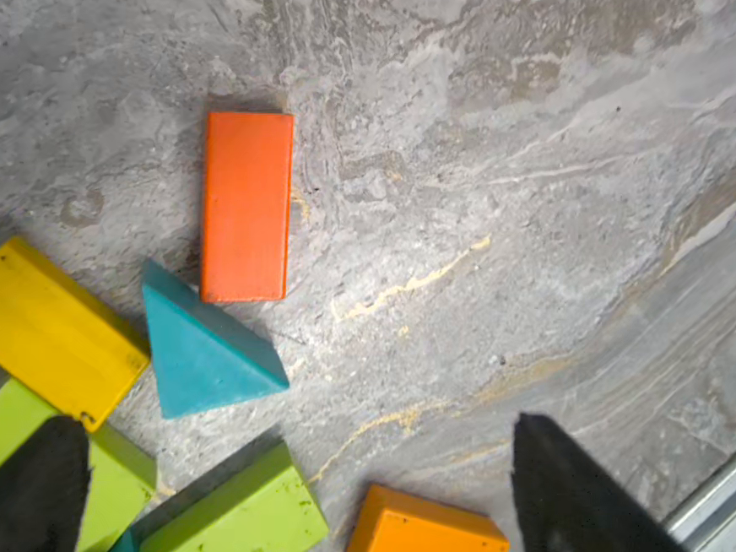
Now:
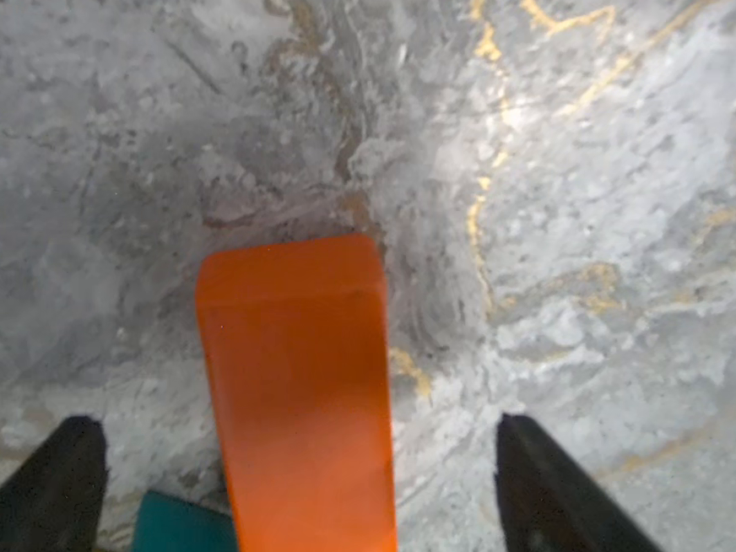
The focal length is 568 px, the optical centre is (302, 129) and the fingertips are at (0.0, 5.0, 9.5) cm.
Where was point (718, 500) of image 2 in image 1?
[461, 319]
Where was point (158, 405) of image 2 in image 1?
[162, 201]
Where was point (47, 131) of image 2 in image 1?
[145, 34]
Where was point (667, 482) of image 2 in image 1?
[432, 301]
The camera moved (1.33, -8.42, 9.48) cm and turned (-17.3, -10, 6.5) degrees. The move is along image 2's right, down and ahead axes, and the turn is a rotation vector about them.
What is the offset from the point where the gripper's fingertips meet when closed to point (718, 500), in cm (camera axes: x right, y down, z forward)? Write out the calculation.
Match in image 1: (461, 319)
Lens distortion: small
Without the rotation = (461, 319) rotated by (17.3, 10, -6.5) degrees = (576, 122)
Shift in y = 122 - 500 = -378 px
Pixels from centre = 122 - 129 = -7 px
Depth = (focal length * move down - pixels from centre * move ahead) / shift = (568 * (-8.42) - (-7) * 9.48) / (-378) = (-4782.56 - (-66.36)) / (-378) = -4716.2 / (-378) = 12.5 cm
Right of the camera ~ 9.2 cm
Down from the camera ~ 7.7 cm
Offset = (right, down, depth) - fingertips = (9.2, 7.7, 12.5) - (0.0, 5.0, 9.5) = (9.2, 2.7, 3.0) cm
Would closing now pinch that exact spot? no
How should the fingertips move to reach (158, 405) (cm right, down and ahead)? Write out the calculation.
Match in image 1: (162, 201)
Lens distortion: small
Without the rotation = (162, 201) rotated by (17.3, 10, -6.5) degrees = (263, 38)
Shift in y = 38 - 405 = -367 px
Pixels from centre = 38 - 129 = -91 px
Depth = (focal length * move down - pixels from centre * move ahead) / shift = (568 * (-8.42) - (-91) * 9.48) / (-367) = (-4782.56 - (-862.68)) / (-367) = -3919.88 / (-367) = 10.7 cm
Right of the camera ~ -2.7 cm
Down from the camera ~ 4.9 cm
Offset = (right, down, depth) - fingertips = (-2.7, 4.9, 10.7) - (0.0, 5.0, 9.5) = (-2.7, -0.1, 1.2) cm
Would closing now pinch that exact spot? maybe
